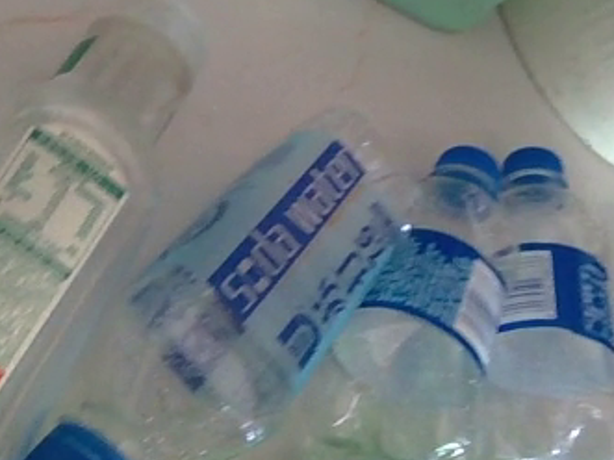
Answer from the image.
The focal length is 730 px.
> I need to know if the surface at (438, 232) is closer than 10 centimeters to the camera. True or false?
false
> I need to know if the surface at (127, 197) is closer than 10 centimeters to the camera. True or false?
false
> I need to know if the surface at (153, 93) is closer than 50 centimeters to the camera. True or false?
true
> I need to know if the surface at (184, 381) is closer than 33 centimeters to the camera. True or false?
true
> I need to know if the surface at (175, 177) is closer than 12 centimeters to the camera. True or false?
false
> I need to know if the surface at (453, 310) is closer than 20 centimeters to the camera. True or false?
false
